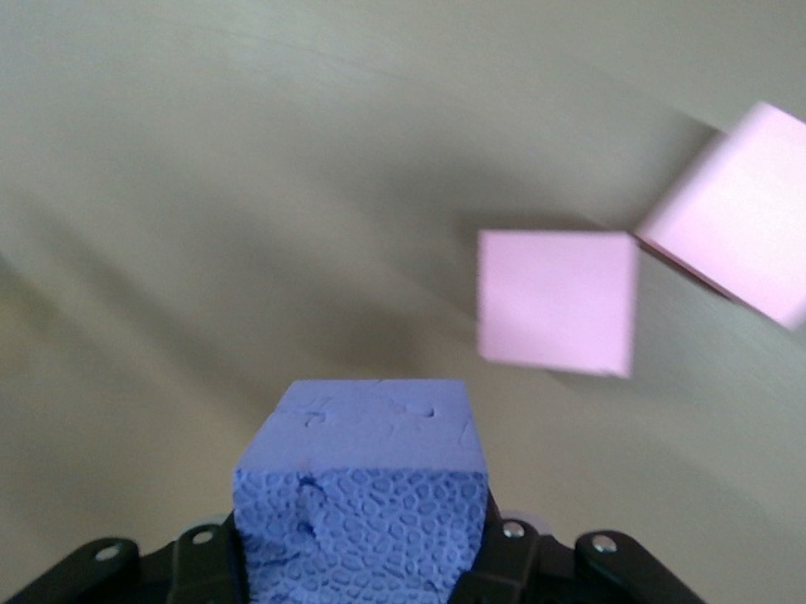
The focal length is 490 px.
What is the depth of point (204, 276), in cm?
34.6
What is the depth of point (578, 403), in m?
0.271
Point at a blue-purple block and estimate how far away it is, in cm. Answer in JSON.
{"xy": [359, 485], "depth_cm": 11.4}
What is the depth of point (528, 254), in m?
0.212
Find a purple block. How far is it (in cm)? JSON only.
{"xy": [556, 290], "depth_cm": 20.9}
